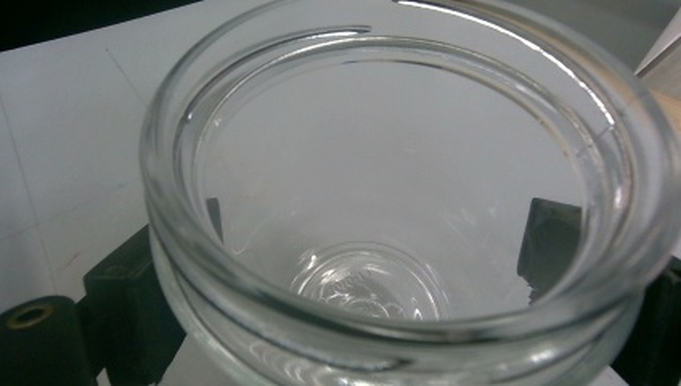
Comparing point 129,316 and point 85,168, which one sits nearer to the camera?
point 129,316

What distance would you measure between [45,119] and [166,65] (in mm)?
106

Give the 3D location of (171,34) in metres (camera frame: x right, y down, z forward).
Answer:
(-0.173, -0.164, 0.357)

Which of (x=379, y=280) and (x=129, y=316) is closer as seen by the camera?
(x=129, y=316)

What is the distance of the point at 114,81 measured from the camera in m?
0.31

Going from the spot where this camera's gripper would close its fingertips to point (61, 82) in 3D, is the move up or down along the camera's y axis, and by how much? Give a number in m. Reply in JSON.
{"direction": "up", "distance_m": 0.106}

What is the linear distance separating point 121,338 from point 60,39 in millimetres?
411

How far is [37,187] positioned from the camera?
0.755ft

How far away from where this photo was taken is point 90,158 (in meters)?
0.25

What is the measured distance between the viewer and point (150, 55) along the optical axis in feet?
1.09

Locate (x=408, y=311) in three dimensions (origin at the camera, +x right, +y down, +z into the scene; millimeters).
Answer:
(36, 60, 179)

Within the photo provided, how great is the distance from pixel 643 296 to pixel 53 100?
384 mm

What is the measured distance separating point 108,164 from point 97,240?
65 millimetres

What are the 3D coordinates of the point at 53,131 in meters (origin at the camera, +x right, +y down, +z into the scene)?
(-0.219, -0.048, 0.266)

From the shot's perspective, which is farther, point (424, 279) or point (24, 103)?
point (24, 103)

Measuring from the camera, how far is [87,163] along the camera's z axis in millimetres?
245

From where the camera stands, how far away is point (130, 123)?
274 millimetres

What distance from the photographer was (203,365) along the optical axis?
163 millimetres

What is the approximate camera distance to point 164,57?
331mm

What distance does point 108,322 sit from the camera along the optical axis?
0.06m

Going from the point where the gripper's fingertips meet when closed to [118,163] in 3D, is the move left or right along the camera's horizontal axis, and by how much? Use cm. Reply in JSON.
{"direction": "left", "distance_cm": 16.6}

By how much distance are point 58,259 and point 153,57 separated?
0.22m

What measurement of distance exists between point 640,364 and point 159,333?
9.3 cm

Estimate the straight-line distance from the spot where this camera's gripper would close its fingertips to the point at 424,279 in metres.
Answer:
0.10

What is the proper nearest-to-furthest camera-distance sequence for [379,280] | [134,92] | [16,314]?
[16,314] < [379,280] < [134,92]

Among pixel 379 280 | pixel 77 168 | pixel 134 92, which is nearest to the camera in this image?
pixel 379 280

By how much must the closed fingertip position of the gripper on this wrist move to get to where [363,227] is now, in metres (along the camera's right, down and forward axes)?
(0.006, 0.012, 0.098)
